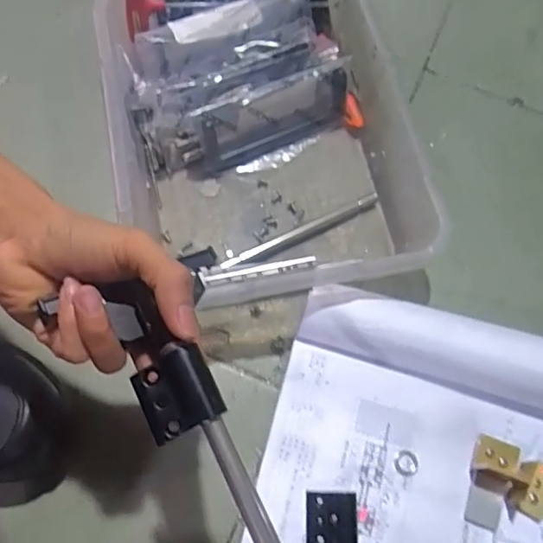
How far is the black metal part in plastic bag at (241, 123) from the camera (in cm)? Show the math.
Edge pixels: (148, 148), (346, 94)
True size ≈ 20.2 cm
Apparent size = √((346 − 148)² + (148 − 94)²) = 205 px
Focal length ≈ 540 px
Depth = focal length × true size ÷ apparent size = 540 × 20.2 ÷ 205 = 53.2 cm
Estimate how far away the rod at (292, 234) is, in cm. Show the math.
Edge pixels: (223, 269), (377, 199)
True size ≈ 16.2 cm
Apparent size = √((377 − 223)² + (269 − 199)²) = 169 px
Depth = focal length × true size ÷ apparent size = 540 × 16.2 ÷ 169 = 51.8 cm
